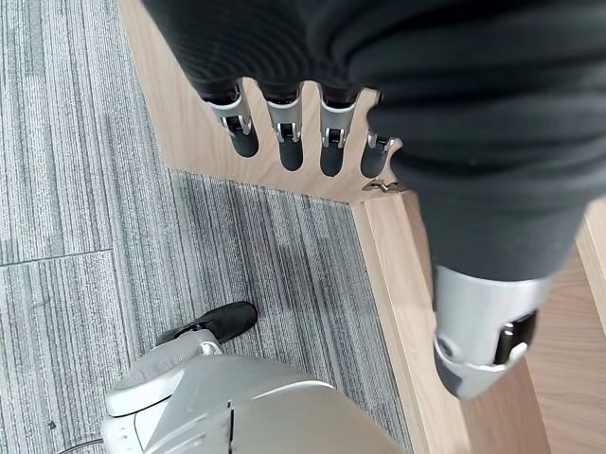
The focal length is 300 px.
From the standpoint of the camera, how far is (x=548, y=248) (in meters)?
0.061

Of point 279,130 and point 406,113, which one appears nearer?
point 406,113

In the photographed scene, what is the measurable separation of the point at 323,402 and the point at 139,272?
0.521 metres

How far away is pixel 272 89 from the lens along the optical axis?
10.5 centimetres

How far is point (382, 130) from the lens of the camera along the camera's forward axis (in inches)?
2.68

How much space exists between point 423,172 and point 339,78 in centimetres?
3.3

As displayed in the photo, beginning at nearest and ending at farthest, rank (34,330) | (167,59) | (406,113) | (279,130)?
1. (406,113)
2. (279,130)
3. (167,59)
4. (34,330)

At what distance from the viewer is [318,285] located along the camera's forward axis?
67.0 centimetres

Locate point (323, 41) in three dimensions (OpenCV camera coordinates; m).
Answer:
(0.003, -0.041, 0.061)

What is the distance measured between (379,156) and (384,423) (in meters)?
0.689

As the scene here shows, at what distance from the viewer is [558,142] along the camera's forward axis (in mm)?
49

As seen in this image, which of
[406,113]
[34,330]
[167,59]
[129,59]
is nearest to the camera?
[406,113]

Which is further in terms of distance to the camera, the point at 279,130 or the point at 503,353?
the point at 279,130

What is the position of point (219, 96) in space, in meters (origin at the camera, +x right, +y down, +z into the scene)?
(-0.035, -0.057, 0.114)

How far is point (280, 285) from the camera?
0.639m

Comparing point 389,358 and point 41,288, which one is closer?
point 41,288

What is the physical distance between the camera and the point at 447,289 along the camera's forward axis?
0.077 m

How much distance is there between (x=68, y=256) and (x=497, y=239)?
649mm

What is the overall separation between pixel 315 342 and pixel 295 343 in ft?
0.149

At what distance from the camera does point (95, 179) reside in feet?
1.824

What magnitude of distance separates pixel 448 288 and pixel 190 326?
20.79 inches

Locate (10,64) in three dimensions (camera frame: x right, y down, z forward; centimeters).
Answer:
(-55.8, -33.4, 54.2)

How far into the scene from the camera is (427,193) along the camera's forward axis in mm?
66
